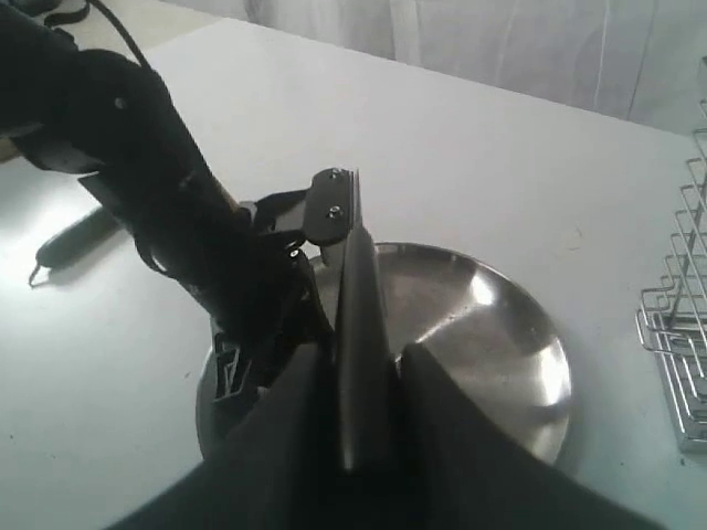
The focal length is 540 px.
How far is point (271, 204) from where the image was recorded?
0.327 m

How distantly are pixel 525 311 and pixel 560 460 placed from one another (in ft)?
0.391

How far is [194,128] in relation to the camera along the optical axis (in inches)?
29.64

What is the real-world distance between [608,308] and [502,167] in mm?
230

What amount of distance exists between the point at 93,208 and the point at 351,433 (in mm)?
595

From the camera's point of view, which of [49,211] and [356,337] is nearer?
[356,337]

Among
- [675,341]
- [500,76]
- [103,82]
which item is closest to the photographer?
[103,82]

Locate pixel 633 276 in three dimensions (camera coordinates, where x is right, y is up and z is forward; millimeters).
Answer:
(242, -27, 473)

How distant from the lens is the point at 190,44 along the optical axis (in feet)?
3.391

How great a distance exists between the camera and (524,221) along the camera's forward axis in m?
0.543

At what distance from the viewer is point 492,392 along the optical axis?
38.6 centimetres

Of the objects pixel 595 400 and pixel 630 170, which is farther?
pixel 630 170

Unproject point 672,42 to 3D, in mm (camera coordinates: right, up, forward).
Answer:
(370, 234, 635)

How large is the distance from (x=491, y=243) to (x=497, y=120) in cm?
25.9

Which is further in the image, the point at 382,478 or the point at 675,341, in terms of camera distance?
the point at 675,341

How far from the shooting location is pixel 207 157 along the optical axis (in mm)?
686

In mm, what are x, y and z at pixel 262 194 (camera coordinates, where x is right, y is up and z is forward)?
(-100, 56, 609)

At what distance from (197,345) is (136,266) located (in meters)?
0.132

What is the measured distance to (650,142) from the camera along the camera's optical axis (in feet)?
2.112

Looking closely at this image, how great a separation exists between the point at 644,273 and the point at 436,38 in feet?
1.792

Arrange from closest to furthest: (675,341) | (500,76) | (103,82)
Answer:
(103,82)
(675,341)
(500,76)

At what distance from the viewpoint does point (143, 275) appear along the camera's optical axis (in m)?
0.511

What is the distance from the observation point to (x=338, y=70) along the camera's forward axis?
0.890 metres
